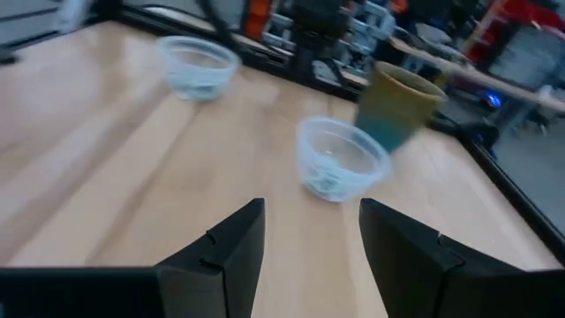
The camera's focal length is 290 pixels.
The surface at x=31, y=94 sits 11.6 in from the camera.
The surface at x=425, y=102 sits 13.7 in from the camera.
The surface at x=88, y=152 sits 10.2 in from the camera.
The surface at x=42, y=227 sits 7.6 in from the camera.
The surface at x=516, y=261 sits 13.0 in from the camera.
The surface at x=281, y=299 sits 8.2 in from the camera.
